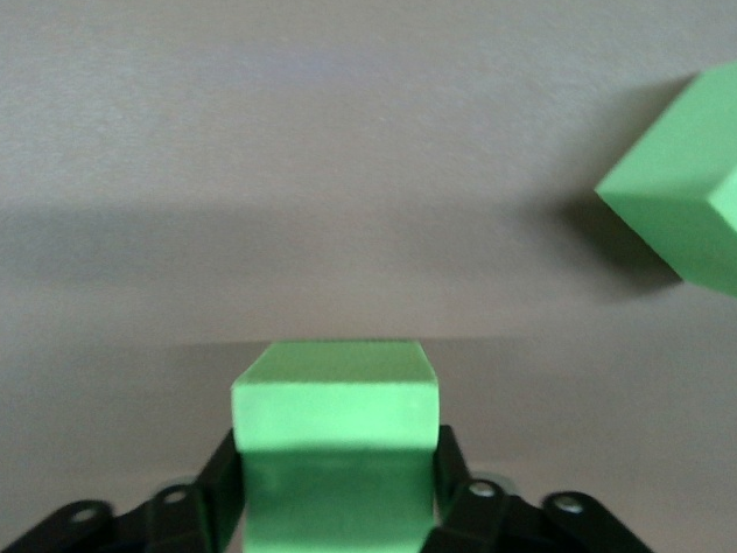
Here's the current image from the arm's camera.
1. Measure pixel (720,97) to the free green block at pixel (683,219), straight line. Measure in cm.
roughly 4.8 cm
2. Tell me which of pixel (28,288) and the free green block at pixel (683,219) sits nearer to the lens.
The free green block at pixel (683,219) sits closer.
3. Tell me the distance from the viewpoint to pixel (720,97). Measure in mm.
The camera is 150 mm from pixel (720,97).
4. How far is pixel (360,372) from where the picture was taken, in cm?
Pixel (360,372) sits about 14.2 cm away.
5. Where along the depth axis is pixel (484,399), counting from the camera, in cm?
Roughly 20.1 cm from the viewpoint.
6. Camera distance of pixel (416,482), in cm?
It's 13.3 cm away.
